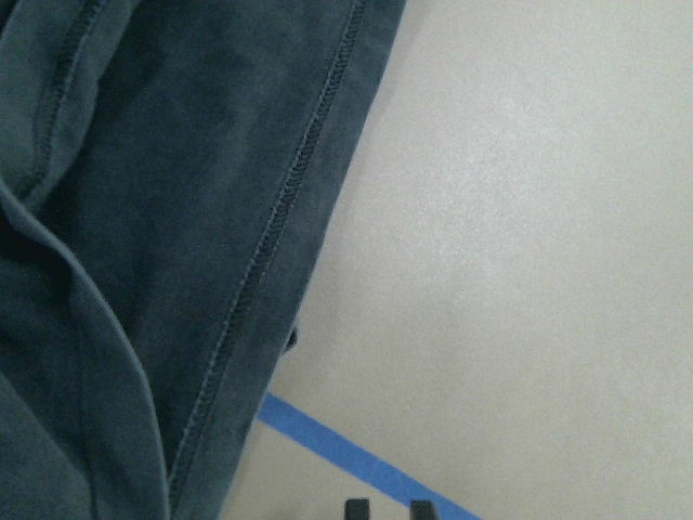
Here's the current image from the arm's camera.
Prompt: Which is closer: pixel 370,215, pixel 129,364?
Response: Pixel 129,364.

Prompt: what's the real distance pixel 191,119 to pixel 566,166
Response: 16.0 centimetres.

Prompt: Based on this photo, what's the distance between pixel 68,152 and pixel 129,364?
Response: 7.3 centimetres.

Prompt: Check if pixel 68,152 is closer to camera than pixel 566,166.
Response: Yep.

Prompt: Report the depth value at pixel 191,119.
Response: 18.1 centimetres.

Prompt: depth from camera for pixel 226,445
Response: 16.5 centimetres.

Prompt: Distance of pixel 310,365 from the lens?
Response: 17.9 centimetres.

